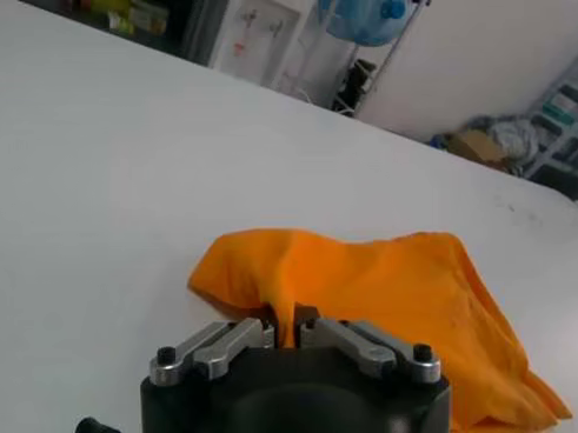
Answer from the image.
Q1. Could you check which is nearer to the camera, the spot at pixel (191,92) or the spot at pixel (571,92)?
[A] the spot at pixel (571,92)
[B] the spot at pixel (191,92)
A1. B

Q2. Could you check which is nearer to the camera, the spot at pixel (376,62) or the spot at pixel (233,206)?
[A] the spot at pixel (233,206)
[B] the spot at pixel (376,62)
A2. A

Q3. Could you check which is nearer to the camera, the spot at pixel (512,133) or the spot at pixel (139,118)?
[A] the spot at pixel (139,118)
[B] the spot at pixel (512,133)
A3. A

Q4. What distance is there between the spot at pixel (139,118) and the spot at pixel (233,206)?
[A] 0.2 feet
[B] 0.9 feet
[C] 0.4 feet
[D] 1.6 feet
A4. C

